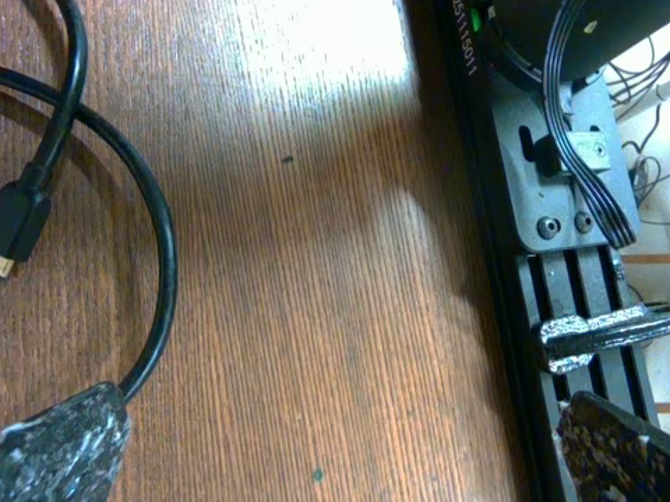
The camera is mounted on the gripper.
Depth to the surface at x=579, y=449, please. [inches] Estimated at 3.5 inches.
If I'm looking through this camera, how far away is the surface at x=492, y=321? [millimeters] Maybe 198 millimeters.
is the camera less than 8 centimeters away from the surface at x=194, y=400 no
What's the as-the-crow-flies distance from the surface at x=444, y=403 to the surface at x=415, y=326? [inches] Somewhere around 1.3 inches.
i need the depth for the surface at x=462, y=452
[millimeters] That's 183 millimeters.
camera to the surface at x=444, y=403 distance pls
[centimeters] About 18.4 centimeters.
